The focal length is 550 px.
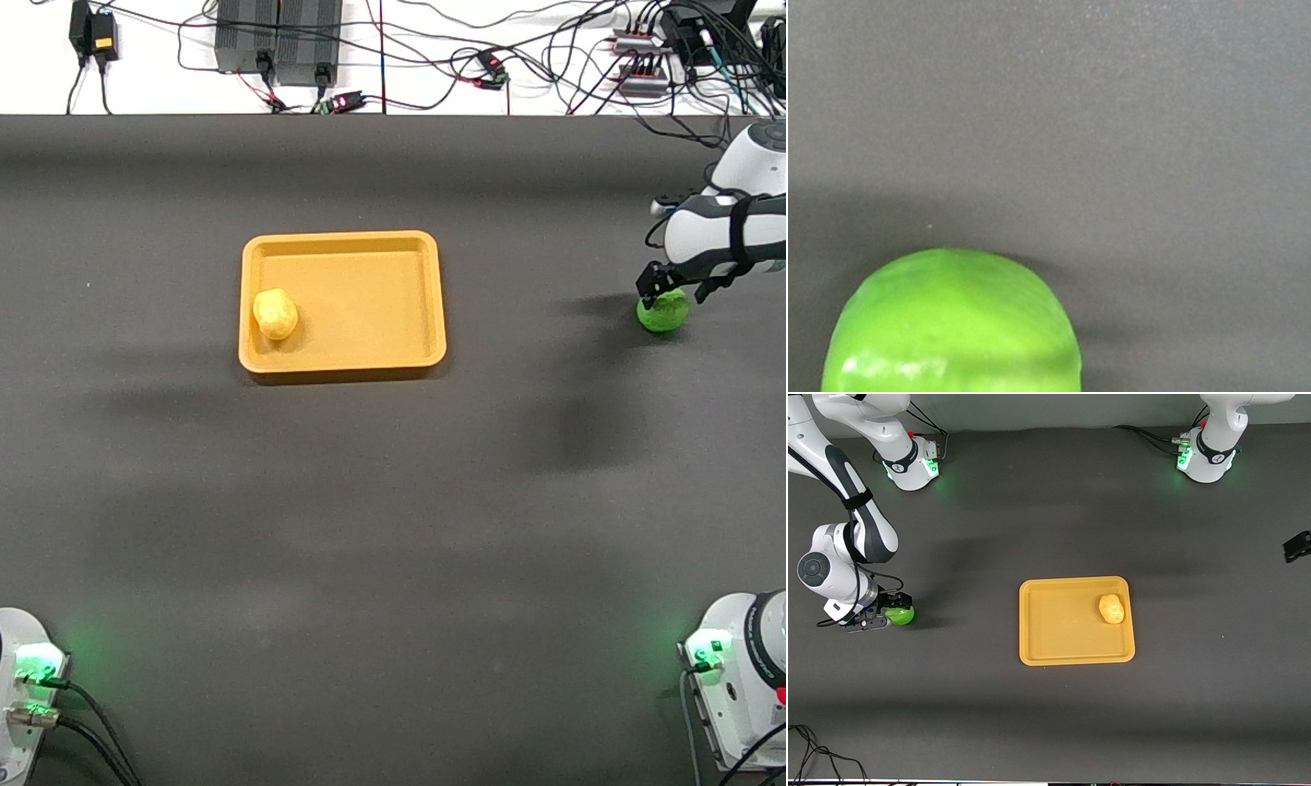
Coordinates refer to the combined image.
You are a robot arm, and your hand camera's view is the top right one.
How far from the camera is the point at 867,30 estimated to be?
17.6 centimetres

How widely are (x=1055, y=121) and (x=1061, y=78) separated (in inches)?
0.57

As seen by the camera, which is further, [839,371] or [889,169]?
[889,169]

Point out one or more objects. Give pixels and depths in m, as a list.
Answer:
- apple (952, 385): 0.131 m

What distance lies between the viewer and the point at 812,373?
0.631ft

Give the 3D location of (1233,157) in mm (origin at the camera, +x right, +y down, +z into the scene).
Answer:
(63, -13, 197)

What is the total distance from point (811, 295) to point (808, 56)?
0.083 m

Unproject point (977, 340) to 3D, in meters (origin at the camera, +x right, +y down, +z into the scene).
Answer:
(-0.019, 0.037, 0.137)

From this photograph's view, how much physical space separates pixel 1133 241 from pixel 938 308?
0.083 m

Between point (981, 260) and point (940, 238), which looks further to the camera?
point (940, 238)

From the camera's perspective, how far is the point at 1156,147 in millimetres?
194

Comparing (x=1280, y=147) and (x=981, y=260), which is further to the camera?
(x=1280, y=147)

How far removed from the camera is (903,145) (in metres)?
0.183

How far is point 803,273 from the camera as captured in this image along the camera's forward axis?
186 millimetres

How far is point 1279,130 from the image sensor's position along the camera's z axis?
19.8 cm

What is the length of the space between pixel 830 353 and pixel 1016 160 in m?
0.087

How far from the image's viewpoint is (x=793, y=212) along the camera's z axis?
0.182m

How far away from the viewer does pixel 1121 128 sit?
0.191 metres
